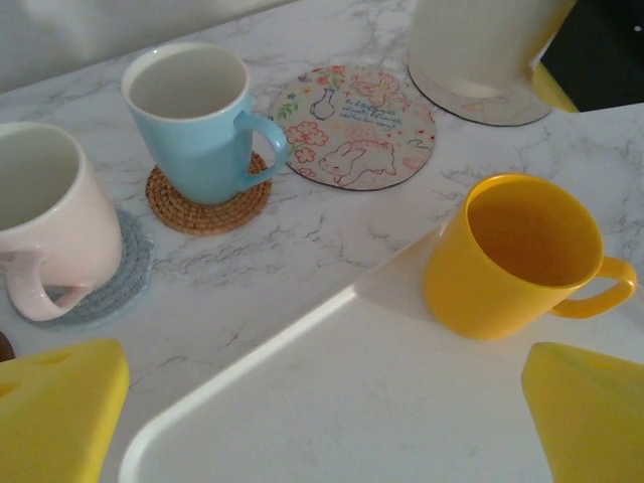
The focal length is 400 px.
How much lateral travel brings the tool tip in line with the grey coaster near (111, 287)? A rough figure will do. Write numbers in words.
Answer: sixteen centimetres to the left
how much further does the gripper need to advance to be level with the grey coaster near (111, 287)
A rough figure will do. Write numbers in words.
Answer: sixteen centimetres
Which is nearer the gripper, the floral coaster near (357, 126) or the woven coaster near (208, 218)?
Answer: the woven coaster
